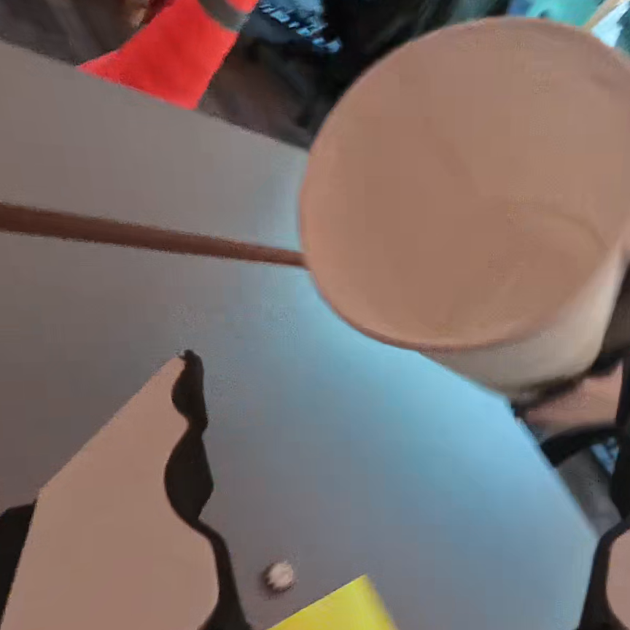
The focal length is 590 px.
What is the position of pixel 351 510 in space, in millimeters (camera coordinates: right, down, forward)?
(25, 122, 350)

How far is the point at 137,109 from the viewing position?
0.517 metres

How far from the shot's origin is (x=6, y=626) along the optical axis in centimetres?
7.2

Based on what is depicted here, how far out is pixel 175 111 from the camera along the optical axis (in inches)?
21.89

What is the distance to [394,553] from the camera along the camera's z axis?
1.134ft

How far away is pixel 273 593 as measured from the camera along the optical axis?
28.2 centimetres

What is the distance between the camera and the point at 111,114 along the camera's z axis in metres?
0.489

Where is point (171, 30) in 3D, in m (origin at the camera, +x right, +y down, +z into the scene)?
(-0.304, -0.646, 1.578)

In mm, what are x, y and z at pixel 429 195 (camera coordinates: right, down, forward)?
(31, -29, 152)

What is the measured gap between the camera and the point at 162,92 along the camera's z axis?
5.436 feet

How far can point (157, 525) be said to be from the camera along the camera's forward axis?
84mm

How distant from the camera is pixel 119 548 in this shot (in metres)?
0.081

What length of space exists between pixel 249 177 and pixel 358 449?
27.6 cm
